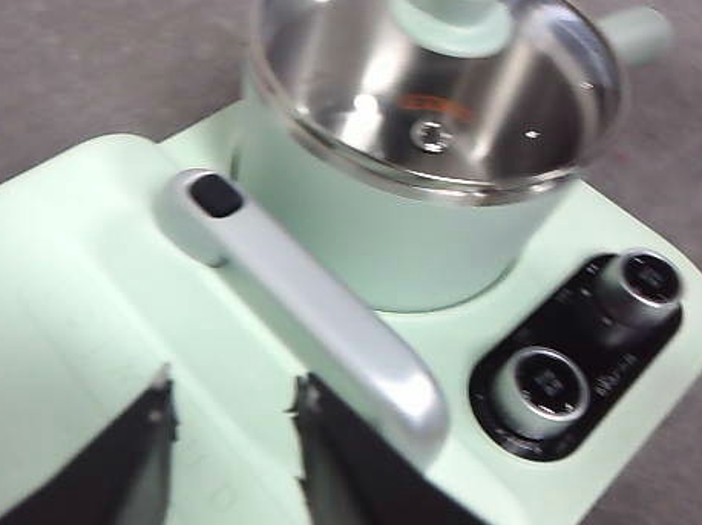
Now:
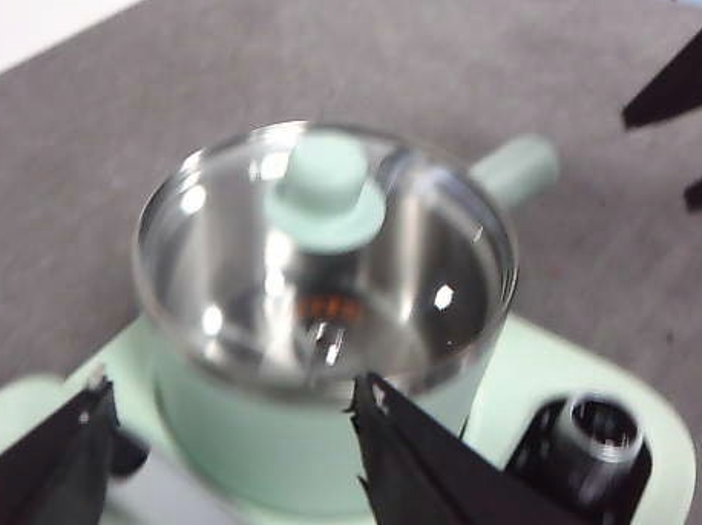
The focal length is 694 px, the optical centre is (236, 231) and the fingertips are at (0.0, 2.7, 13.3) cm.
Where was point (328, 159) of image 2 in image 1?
out of view
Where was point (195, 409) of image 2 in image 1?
[282, 184]
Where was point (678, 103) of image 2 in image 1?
out of view
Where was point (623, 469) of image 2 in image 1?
[654, 321]
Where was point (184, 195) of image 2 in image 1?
out of view
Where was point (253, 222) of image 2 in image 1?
[365, 28]
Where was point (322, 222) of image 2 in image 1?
[448, 26]
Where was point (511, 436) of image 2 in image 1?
[554, 279]
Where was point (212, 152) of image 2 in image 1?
out of view
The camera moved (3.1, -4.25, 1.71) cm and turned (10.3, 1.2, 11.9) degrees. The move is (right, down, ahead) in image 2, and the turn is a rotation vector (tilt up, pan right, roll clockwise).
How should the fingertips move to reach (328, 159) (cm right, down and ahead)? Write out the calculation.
Match in image 1: out of view, so can't triangulate
Depth by eye ≈ 26.5 cm
Right of the camera = (x − centre x) × depth / focal length = (328 − 236) × 26.5 / 694 = 3.5 cm
Down from the camera = (y − centre y) × depth / focal length = (159 − 231) × 26.5 / 694 = -2.7 cm
From the fingertips = (right, down, depth) − fingertips = (3.5, -2.7, 26.5) − (0.0, 2.7, 13.3) = (3.5, -5.4, 13.2) cm
Would closing now pinch that exact spot? no
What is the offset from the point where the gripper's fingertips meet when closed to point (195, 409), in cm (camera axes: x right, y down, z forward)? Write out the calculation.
Match in image 1: (282, 184)
Lens distortion: small
Without the rotation = (282, 184) rotated by (-10.3, -1.2, -11.9) degrees = (270, 301)
Parallax in y = 301 − 409 = -108 px
Pixels from centre = 301 − 231 = 70 px
Depth = (focal length × move down − pixels from centre × move ahead) / parallax = (694 × (-4.25) − 70 × 1.71) / (-108) = (-2949.5 − 119.7) / (-108) = -3069.2 / (-108) = 28.4 cm
Right of the camera = (x − centre x) × depth / focal length = (195 − 236) × 28.4 / 694 = -1.7 cm
Down from the camera = (y − centre y) × depth / focal length = (409 − 231) × 28.4 / 694 = 7.3 cm
From the fingertips = (right, down, depth) − fingertips = (-1.7, 7.3, 28.4) − (0.0, 2.7, 13.3) = (-1.7, 4.6, 15.1) cm
Would closing now pinch that exact spot? no
